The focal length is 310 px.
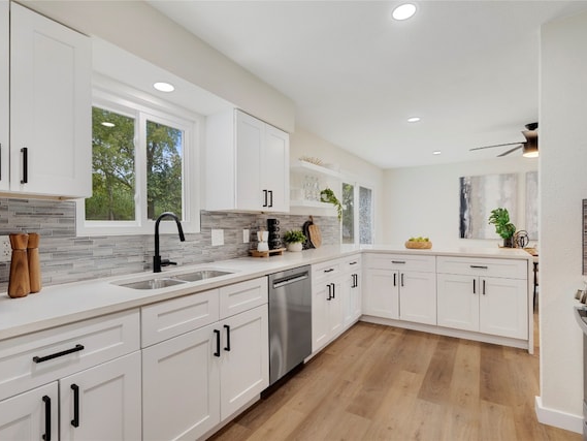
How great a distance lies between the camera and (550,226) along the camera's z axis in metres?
1.97

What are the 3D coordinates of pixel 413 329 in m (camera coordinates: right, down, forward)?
(1.36, 1.25, 3.61)

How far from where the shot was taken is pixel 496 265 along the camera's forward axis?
315 centimetres

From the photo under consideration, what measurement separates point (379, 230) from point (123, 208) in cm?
597

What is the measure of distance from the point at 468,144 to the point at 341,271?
331 centimetres

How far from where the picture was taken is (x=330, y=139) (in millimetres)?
4661

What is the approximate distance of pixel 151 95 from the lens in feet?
7.03

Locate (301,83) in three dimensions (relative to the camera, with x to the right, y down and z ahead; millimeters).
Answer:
(70, -1215, 2765)

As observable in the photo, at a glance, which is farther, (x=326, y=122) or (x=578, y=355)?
(x=326, y=122)

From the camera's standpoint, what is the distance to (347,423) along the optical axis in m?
1.95

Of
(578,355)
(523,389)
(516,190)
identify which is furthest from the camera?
(516,190)

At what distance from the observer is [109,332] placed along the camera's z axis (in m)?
1.25

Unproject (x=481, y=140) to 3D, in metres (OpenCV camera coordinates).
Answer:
(2.82, -1.20, 4.80)

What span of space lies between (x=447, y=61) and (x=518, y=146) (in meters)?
3.04

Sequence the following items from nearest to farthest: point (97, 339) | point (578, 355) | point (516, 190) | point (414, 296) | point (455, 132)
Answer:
point (97, 339) → point (578, 355) → point (414, 296) → point (455, 132) → point (516, 190)

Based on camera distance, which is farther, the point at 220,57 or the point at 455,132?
the point at 455,132

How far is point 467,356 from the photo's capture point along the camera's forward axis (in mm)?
2931

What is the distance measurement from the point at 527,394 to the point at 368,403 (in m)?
1.17

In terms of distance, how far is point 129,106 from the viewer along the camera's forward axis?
206cm

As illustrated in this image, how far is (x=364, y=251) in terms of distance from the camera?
3.74m

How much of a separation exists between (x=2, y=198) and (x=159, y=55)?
1.10 m

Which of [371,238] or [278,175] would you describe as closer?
[278,175]

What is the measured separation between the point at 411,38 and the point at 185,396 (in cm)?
256
